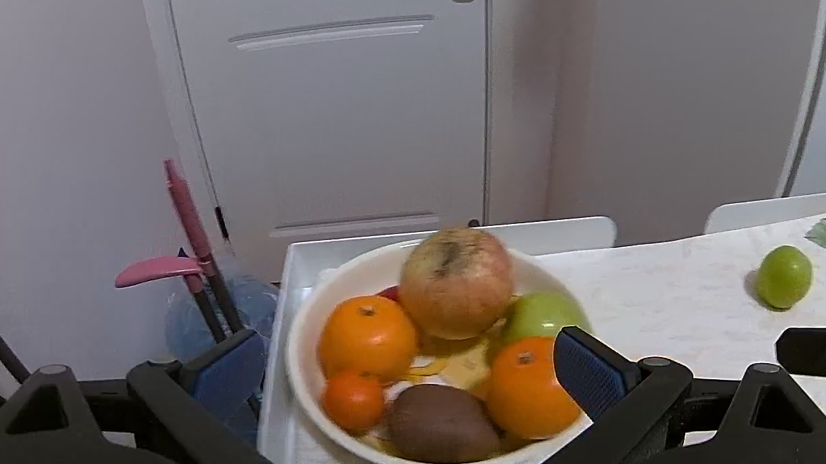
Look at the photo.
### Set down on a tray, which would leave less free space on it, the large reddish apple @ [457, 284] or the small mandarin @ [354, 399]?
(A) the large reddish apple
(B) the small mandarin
A

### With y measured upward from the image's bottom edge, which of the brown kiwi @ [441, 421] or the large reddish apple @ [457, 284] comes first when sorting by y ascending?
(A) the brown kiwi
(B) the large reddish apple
A

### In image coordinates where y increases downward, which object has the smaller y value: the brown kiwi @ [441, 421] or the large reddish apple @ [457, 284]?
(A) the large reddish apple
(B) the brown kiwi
A

